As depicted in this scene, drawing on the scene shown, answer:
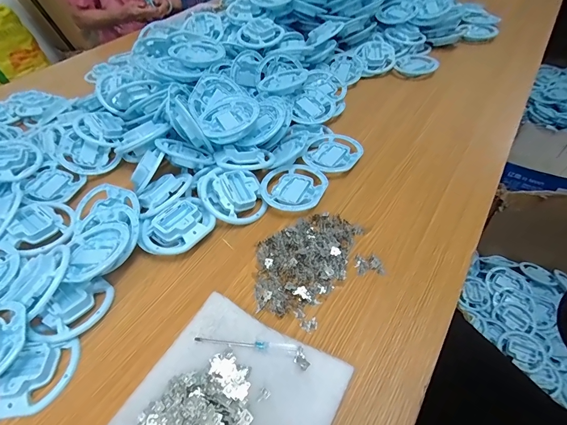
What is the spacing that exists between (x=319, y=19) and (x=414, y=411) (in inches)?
33.70

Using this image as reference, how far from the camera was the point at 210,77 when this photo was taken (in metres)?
0.648

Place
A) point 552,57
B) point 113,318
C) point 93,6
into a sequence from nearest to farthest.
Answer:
point 113,318, point 93,6, point 552,57

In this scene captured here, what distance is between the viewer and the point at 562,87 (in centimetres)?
130.3

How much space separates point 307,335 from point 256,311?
6.8cm

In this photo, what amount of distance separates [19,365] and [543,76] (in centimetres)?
188.4

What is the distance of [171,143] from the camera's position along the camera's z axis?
0.584 metres

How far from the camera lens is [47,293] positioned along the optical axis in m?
0.397

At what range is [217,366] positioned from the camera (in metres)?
0.352

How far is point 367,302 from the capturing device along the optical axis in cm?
40.8

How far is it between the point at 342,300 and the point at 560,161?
1.349m

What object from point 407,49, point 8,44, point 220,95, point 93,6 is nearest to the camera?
point 220,95

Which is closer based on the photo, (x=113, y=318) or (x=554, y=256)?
(x=113, y=318)

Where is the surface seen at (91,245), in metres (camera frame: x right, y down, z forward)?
(-0.265, 0.045, 0.458)

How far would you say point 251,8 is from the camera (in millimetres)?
789

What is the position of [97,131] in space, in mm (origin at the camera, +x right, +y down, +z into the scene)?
(-353, -153, 627)

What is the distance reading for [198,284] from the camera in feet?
1.463

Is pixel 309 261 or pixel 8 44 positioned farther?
pixel 8 44

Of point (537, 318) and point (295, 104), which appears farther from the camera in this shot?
point (537, 318)

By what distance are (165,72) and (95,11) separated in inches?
35.66

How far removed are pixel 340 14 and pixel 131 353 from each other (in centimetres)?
83.4

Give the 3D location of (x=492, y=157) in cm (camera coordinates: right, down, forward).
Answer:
(97.2, -25.6, 154.1)

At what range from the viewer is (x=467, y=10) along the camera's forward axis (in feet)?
3.088
